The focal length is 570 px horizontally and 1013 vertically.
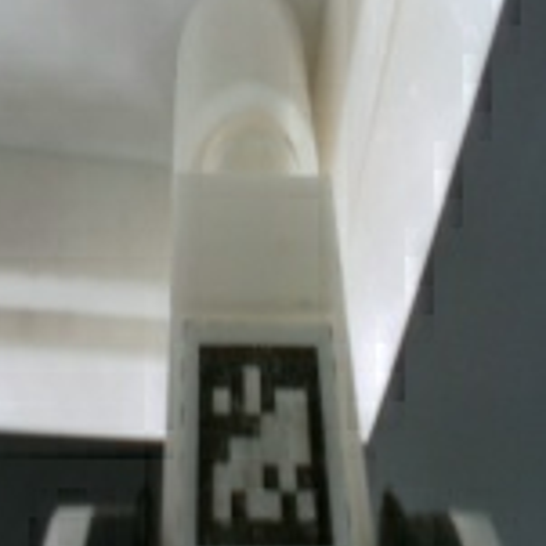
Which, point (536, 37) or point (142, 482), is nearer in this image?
point (536, 37)

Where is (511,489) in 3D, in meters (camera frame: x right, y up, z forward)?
(0.099, -0.051, 0.248)

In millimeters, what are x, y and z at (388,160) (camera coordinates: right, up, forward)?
(26, 14, 132)

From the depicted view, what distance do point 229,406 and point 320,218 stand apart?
0.024 m

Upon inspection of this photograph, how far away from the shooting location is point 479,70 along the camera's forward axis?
12.5cm

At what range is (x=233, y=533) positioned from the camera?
75 millimetres

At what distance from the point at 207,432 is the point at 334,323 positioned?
0.021 metres

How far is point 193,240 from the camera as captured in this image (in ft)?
0.292

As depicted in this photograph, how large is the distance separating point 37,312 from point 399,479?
153 millimetres

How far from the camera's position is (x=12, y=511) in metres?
0.222

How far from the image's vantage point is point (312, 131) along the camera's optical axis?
130 millimetres

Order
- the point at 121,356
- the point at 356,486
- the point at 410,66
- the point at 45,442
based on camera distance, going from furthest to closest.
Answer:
the point at 45,442
the point at 121,356
the point at 410,66
the point at 356,486

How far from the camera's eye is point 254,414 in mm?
80

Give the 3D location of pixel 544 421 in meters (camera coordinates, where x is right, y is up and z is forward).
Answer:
(0.104, -0.032, 0.229)

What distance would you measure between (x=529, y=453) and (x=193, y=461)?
19.9 cm

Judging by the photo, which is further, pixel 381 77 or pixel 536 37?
pixel 536 37

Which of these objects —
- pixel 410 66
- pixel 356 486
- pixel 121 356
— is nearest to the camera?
pixel 356 486

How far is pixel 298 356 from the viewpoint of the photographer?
8.4cm

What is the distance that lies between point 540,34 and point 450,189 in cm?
3.4

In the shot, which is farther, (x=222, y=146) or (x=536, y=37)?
(x=536, y=37)

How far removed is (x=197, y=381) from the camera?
3.20 inches

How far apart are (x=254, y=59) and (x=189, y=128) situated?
17 mm

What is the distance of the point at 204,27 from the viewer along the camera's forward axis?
0.438 feet
